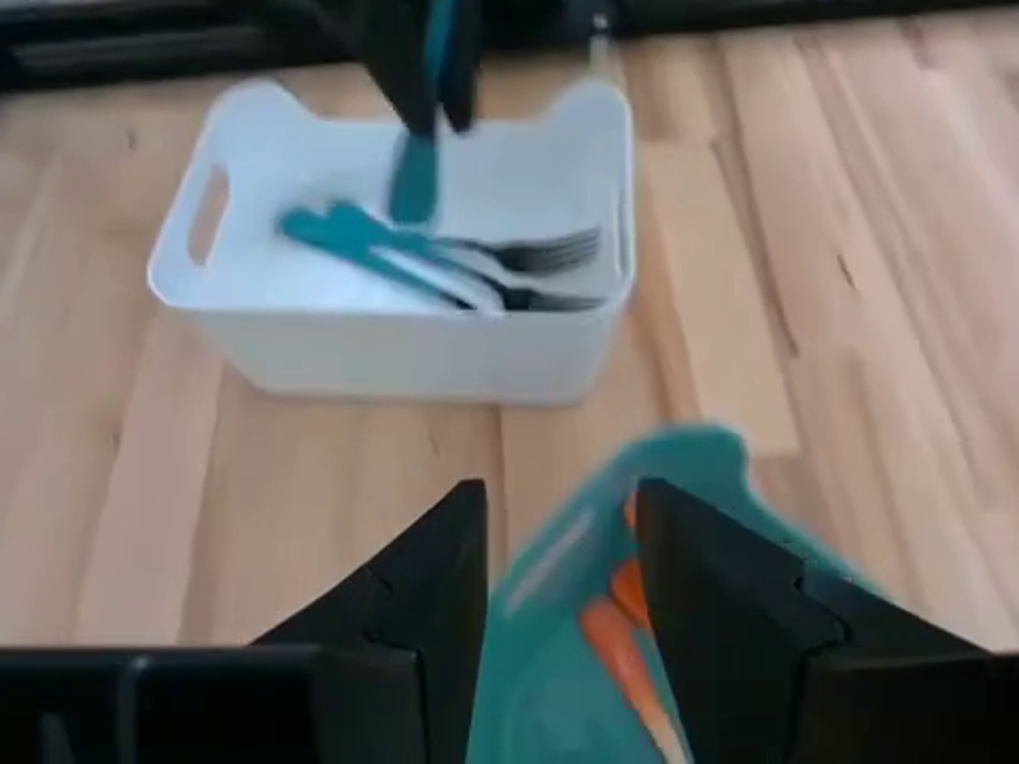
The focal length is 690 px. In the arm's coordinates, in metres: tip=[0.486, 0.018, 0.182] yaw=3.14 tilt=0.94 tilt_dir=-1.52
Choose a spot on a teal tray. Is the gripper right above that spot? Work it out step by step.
Teal tray: at (550, 709)
Going straight down, the gripper lands at: (567, 693)
Gap right in the picture ≈ -0.006 m
Gap up in the picture ≈ -0.006 m
Picture right, in the arm's axes = (cos(yaw), sin(yaw)) = (cos(3.14), sin(3.14)) = (-1.000, 0.002)
Picture up, in the arm's axes = (-sin(yaw), cos(yaw)) = (-0.002, -1.000)
Move = gap right × picture right + gap up × picture up = -0.006 × (-1.000, 0.002) + (-0.006) × (-0.002, -1.000) = (0.006, 0.006) m
Goal = tip + move = (0.486, 0.018) + (0.006, 0.006) = (0.492, 0.024) m
Distance to move = √(0.006² + 0.006²) = 0.008 m
Lined up (within 0.02 m)? 0.008 < 0.02, so yes
